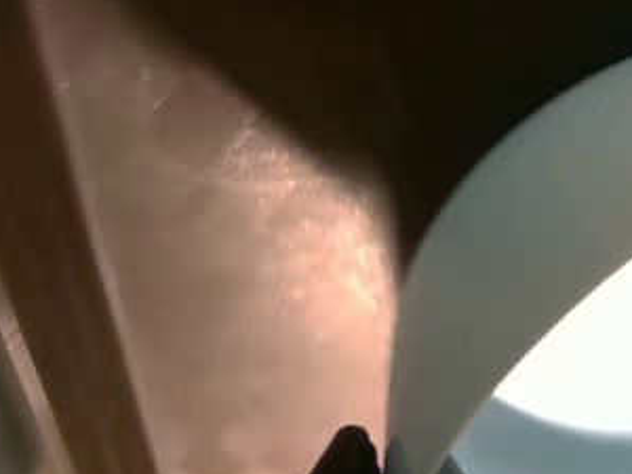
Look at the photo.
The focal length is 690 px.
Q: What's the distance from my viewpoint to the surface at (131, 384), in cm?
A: 14.5cm
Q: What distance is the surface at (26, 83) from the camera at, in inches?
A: 4.4in
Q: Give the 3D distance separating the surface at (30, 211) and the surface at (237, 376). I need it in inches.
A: 2.0in
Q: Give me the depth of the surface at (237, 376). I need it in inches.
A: 5.7in
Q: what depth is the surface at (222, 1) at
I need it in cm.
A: 10.5cm
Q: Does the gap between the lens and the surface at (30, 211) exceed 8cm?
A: yes
